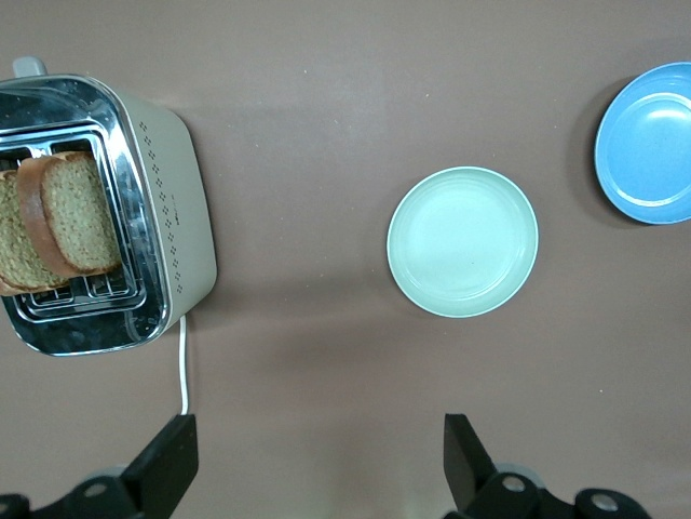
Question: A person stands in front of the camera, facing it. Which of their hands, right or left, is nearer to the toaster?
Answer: right

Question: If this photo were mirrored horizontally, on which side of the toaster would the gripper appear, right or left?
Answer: left

